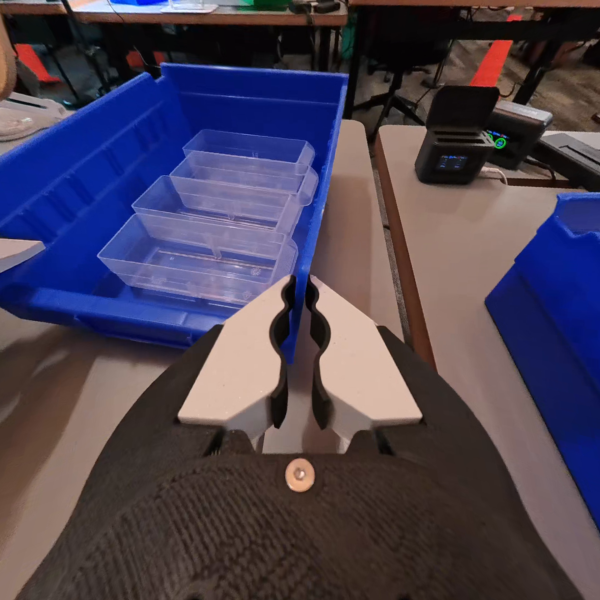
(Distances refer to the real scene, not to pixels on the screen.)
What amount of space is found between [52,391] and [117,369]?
0.042 m

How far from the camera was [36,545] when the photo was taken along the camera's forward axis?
0.134m

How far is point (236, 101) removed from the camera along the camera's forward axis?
293 millimetres

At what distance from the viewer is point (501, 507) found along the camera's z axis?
0.049 meters

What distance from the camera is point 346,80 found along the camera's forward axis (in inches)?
10.13

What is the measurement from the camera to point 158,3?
46.53 inches

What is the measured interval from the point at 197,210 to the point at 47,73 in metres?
3.809

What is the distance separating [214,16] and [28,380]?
1.539 meters

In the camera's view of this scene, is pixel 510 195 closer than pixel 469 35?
Yes

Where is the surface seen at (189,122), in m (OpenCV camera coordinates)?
(-0.139, -0.223, 0.317)

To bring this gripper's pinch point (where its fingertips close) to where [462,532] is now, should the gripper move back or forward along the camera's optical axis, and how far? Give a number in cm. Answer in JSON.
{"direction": "back", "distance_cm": 11.0}

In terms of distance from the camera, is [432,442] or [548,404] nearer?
[432,442]

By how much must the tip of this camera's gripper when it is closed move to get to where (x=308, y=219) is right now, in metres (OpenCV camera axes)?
(0.010, -0.075, 0.127)

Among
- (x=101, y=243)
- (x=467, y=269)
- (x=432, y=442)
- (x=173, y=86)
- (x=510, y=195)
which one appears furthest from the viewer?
(x=510, y=195)

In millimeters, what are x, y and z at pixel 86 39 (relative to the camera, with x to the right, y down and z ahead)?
(-1047, -1275, 1232)

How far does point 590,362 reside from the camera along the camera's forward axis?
5.56 inches

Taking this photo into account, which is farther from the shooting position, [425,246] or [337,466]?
[425,246]

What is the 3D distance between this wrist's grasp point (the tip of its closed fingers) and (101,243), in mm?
198

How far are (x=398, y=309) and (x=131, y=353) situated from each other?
0.767ft

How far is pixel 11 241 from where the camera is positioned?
0.531 ft

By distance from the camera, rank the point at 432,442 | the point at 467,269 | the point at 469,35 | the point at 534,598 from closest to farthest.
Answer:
the point at 534,598
the point at 432,442
the point at 467,269
the point at 469,35

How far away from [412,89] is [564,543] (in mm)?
3428

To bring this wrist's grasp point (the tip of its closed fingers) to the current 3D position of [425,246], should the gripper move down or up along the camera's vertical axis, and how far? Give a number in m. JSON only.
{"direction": "up", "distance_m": 0.044}

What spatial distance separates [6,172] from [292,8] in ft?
4.855

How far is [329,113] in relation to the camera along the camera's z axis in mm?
283

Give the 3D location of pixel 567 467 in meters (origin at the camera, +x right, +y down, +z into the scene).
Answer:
(0.170, 0.106, 0.160)

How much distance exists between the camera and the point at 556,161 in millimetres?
355
